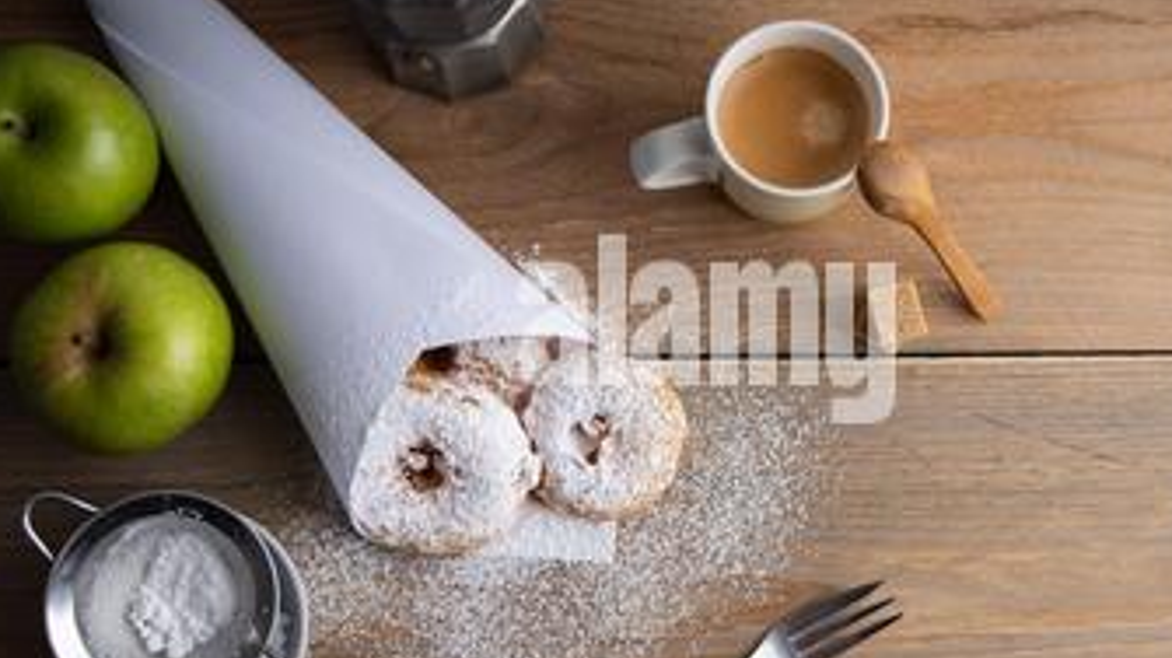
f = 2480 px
Operator: the green apple located at (124, 348) how wide
I need it in inches. Roughly is fine. Tell me briefly.
Robot: My estimate is 3 inches.
Operator: The white coffee cup length? I need it in inches. Roughly is fine. Tell me briefly.
Robot: I'd say 4 inches.
Operator: narrower than 1 inch, the powdered sugar dusted doughnut located at (442, 470)?
Robot: No
Operator: What is the real-world size of the wooden spoon at its longest? I need it in inches. Roughly is fine. Tell me briefly.
Robot: Looks like 3 inches.
